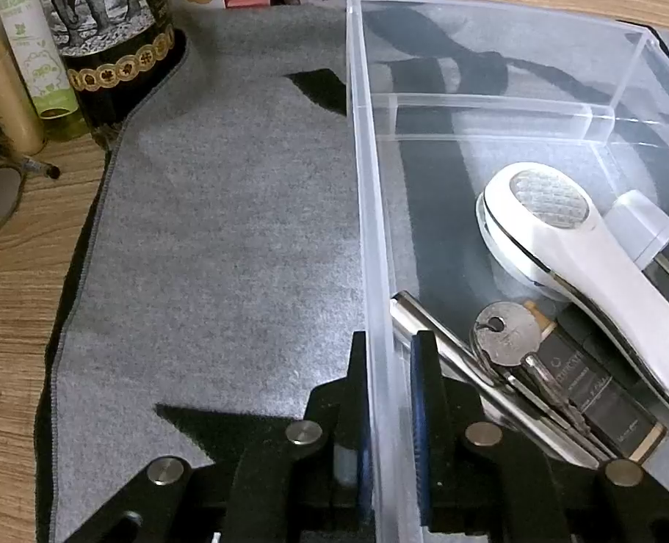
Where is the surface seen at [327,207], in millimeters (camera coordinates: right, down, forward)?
(-4, -30, 208)

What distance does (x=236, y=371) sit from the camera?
0.551 ft

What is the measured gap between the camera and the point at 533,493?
61 mm

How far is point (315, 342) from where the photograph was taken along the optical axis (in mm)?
174

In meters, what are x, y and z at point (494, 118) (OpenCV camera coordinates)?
(0.088, -0.085, 0.230)

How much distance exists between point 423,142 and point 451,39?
0.058 meters

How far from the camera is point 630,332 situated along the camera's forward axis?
5.50 inches

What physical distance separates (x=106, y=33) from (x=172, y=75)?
1.95 inches

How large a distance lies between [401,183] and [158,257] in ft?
0.394

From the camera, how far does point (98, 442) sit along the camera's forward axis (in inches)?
6.05

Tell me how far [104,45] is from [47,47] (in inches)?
2.38

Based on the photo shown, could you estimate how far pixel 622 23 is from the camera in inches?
6.62

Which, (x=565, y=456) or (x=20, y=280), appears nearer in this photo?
(x=565, y=456)

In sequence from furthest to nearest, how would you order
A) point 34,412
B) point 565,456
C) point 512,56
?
point 512,56 > point 34,412 > point 565,456

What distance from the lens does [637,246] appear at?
152 mm

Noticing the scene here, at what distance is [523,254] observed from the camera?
0.160 m

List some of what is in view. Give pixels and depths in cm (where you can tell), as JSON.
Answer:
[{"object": "clear plastic bin", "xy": [619, 111]}, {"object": "white plug", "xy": [645, 228], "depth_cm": 14.9}, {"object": "grey mat", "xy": [222, 213], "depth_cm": 20.8}, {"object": "spray bottle", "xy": [20, 1]}]
